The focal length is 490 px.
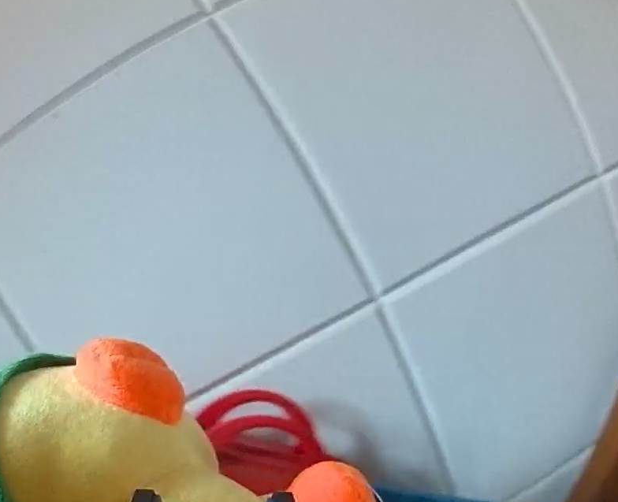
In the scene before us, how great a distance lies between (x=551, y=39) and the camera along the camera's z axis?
64.5 centimetres

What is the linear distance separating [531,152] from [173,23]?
20.07 inches

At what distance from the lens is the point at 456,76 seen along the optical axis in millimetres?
628

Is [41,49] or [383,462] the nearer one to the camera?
[41,49]

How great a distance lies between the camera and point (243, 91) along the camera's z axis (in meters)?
0.588

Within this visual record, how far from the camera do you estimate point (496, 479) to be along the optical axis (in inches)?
27.44

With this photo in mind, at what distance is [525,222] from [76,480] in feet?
2.232

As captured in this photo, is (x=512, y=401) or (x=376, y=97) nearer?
(x=376, y=97)

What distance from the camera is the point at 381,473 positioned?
0.661 m

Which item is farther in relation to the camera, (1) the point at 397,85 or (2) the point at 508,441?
(2) the point at 508,441

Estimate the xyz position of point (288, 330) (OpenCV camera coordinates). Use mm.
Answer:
(-26, 102, 621)

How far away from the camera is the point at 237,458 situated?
50.3 centimetres

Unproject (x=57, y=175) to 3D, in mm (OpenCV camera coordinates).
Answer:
(-310, -111, 557)

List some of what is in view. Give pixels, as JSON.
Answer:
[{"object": "red coiled cord", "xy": [262, 432]}]

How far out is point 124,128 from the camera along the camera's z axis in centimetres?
56.8

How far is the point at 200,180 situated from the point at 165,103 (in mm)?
109

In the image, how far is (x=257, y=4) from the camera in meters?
0.581

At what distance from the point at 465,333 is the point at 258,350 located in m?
0.294
